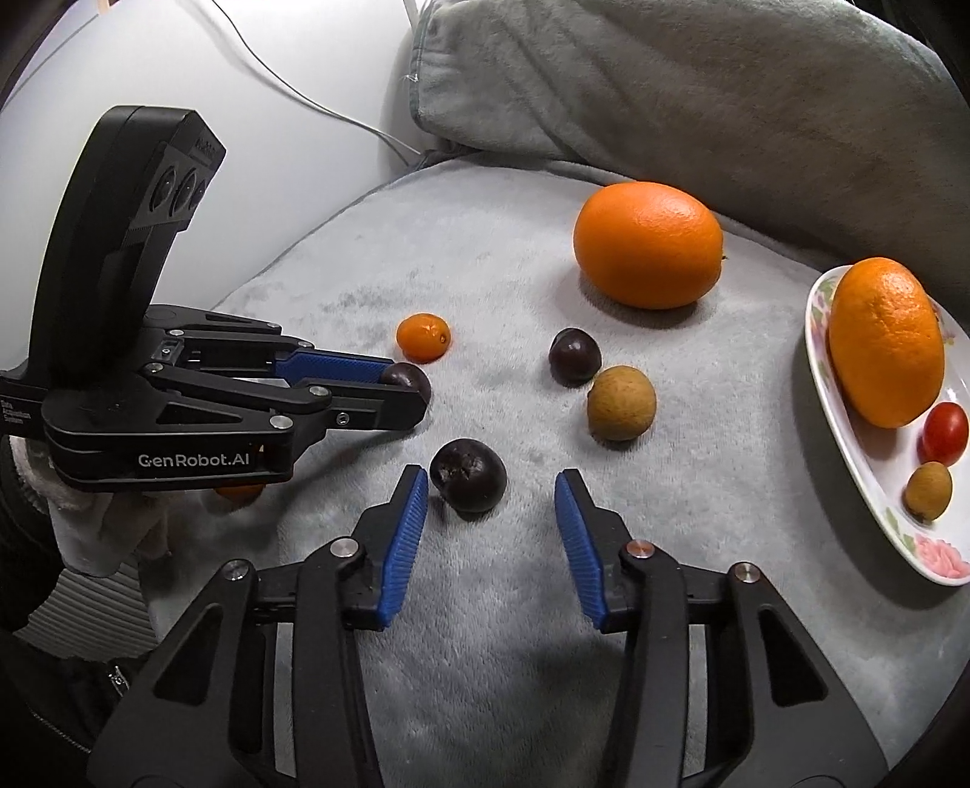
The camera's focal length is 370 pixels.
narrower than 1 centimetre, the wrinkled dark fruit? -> no
